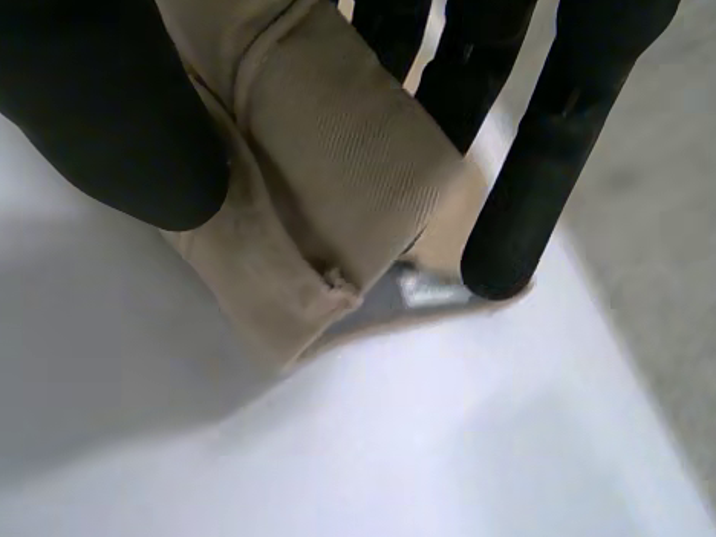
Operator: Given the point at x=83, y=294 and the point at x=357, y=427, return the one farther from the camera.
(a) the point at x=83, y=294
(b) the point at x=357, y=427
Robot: (b) the point at x=357, y=427
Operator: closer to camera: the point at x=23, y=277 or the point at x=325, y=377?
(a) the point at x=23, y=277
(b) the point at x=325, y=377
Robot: (a) the point at x=23, y=277
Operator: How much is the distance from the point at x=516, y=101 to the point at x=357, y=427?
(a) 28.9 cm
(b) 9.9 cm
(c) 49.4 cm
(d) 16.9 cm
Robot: (c) 49.4 cm
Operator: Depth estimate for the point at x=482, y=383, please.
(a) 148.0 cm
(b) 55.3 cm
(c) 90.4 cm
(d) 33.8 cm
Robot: (d) 33.8 cm
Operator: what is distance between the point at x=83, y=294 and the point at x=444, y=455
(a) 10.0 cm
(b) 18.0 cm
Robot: (b) 18.0 cm
